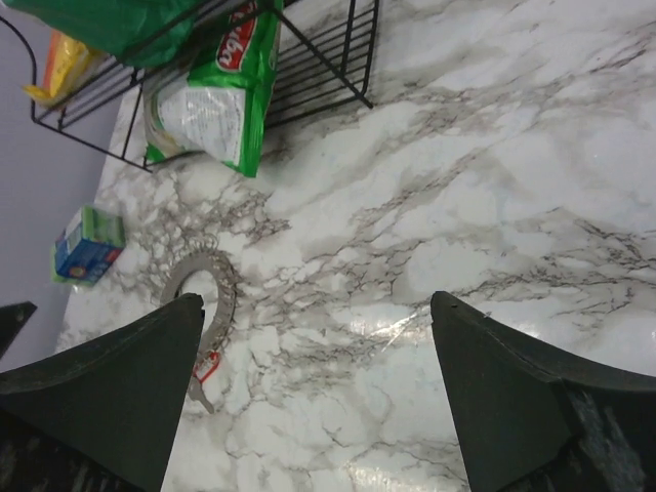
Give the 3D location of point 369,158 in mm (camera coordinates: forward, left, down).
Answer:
(376, -36, -84)

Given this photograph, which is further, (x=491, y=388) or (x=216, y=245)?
(x=216, y=245)

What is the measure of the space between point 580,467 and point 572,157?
10.04 inches

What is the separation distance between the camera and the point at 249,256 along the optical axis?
44.6 centimetres

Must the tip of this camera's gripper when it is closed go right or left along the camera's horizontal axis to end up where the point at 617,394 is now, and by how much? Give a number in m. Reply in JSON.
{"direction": "right", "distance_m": 0.044}

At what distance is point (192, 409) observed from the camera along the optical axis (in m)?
0.442

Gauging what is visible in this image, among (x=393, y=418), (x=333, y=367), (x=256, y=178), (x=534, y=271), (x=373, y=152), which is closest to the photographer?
(x=534, y=271)

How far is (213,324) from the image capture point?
453 millimetres

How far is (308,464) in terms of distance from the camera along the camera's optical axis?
0.333 metres

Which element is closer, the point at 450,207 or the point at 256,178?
the point at 450,207

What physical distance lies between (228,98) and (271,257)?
0.162 m

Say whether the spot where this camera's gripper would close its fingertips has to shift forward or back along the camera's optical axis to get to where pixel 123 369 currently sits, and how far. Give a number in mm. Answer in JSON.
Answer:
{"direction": "back", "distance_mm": 56}

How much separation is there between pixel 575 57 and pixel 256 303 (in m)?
0.345

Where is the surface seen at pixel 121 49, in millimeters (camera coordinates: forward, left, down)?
(361, 190, -180)

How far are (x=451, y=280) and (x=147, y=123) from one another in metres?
0.417

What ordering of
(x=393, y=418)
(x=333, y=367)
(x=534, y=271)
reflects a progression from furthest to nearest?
(x=333, y=367)
(x=393, y=418)
(x=534, y=271)

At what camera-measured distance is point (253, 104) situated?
0.381 m

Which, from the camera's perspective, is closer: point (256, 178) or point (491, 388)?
point (491, 388)

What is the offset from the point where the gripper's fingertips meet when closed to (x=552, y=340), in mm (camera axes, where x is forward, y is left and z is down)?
(98, -144, 38)

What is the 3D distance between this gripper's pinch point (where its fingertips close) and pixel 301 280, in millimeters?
242

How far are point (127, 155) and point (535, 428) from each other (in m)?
0.810

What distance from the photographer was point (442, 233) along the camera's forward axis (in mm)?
311

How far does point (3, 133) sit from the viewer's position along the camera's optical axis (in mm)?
707

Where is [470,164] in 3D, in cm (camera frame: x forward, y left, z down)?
(31.1, -10.9, -6.5)

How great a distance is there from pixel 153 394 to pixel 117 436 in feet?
0.060

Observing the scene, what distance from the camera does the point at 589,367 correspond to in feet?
0.255

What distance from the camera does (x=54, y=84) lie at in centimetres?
41.3
